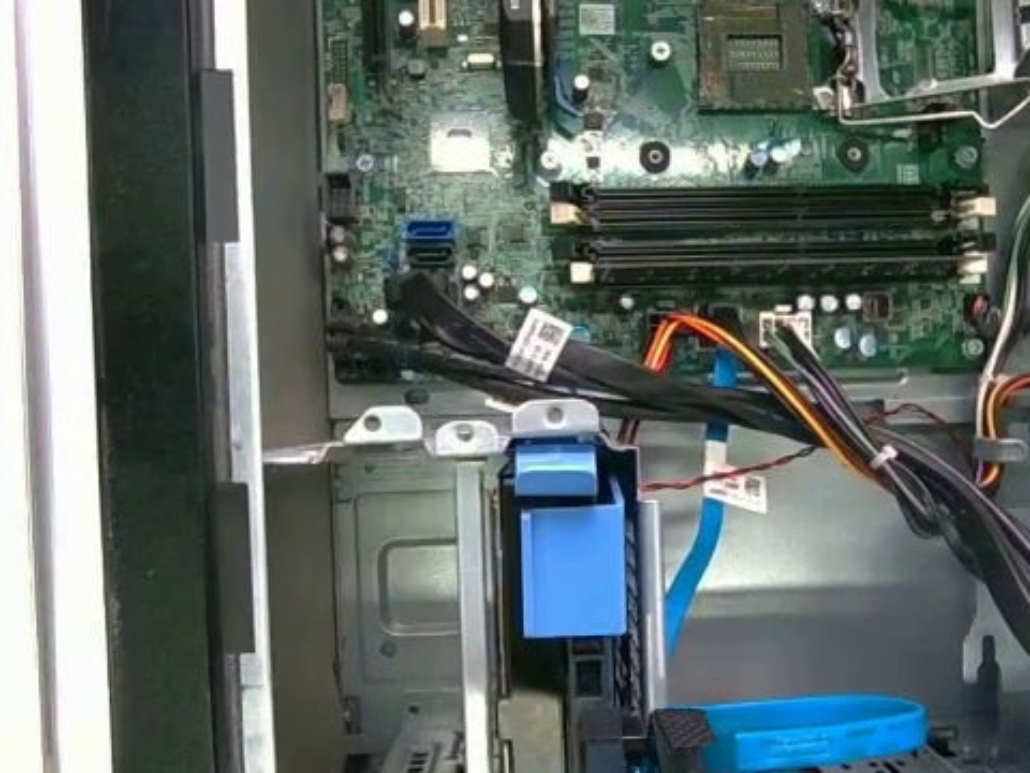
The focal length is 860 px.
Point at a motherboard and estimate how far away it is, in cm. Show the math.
Location: (584, 123)
Opposite edges: (325, 134), (981, 134)
Size in the image = 981 - 325 = 656 px
True size: about 24.4 cm
Depth = focal length * true size / size in the image = 860 * 24.4 / 656 = 32.0 cm
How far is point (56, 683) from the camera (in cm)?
32.1
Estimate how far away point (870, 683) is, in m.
0.337
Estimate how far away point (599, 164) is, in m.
0.311
